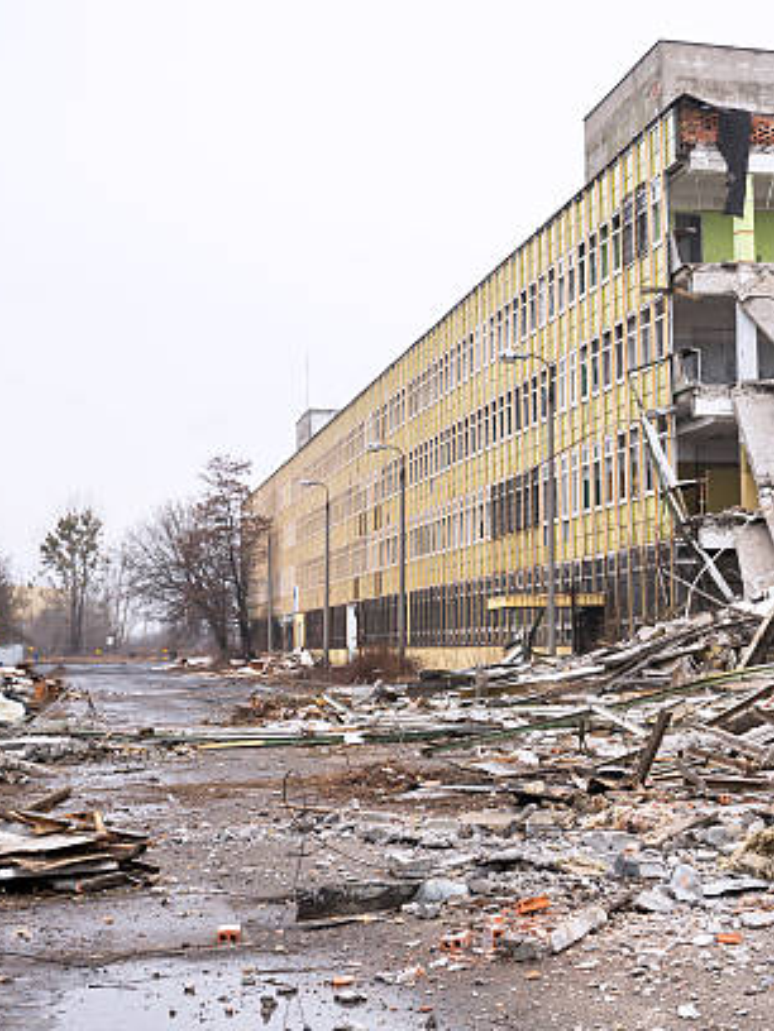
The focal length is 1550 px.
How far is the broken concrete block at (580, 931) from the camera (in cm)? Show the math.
Opposite edges: (547, 948), (605, 909)
Actual size ~ 35.3 cm
Size in the image = sqrt((605 - 547)**2 + (948 - 909)**2) = 70 px
Depth = focal length * actual size / size in the image = 1550 * 35.3 / 70 = 781.6 cm
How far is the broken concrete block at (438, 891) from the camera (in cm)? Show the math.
Opposite edges: (417, 891), (469, 891)
Actual size ~ 31.2 cm
Size in the image = 469 - 417 = 52 px
Depth = focal length * actual size / size in the image = 1550 * 31.2 / 52 = 930.0 cm
